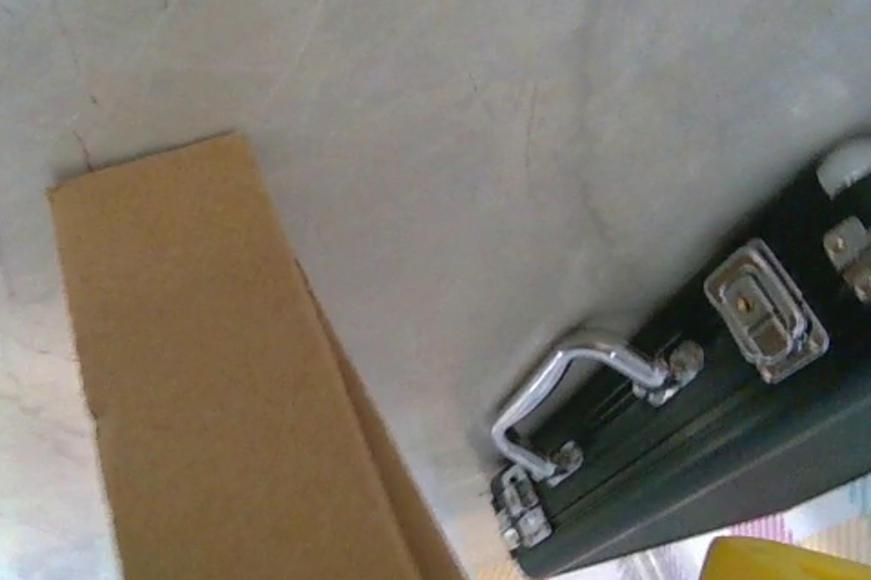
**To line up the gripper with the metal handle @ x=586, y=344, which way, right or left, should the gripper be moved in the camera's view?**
right

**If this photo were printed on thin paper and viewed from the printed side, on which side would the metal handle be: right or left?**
right

